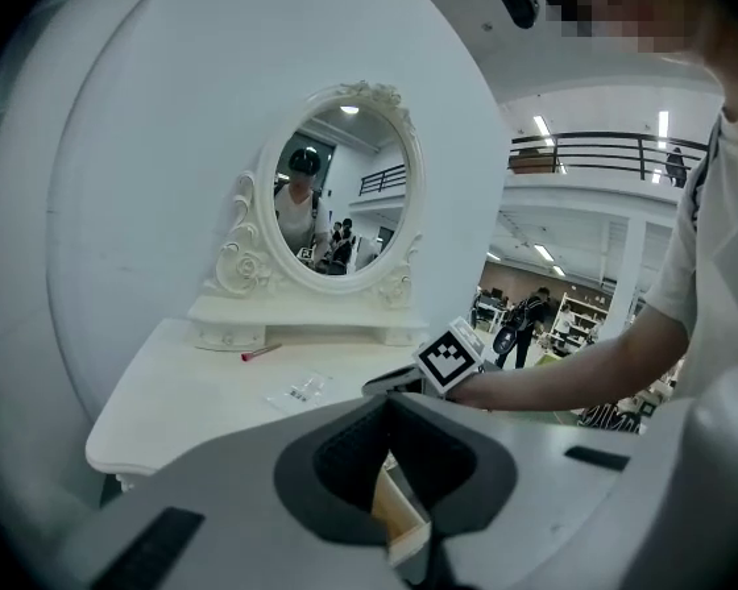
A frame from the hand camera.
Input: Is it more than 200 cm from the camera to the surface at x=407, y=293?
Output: no
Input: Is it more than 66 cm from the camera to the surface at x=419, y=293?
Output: yes
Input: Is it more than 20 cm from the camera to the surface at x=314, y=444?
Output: no
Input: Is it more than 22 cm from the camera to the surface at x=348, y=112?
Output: yes
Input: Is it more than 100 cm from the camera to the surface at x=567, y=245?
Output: yes
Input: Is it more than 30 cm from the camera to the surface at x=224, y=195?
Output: yes
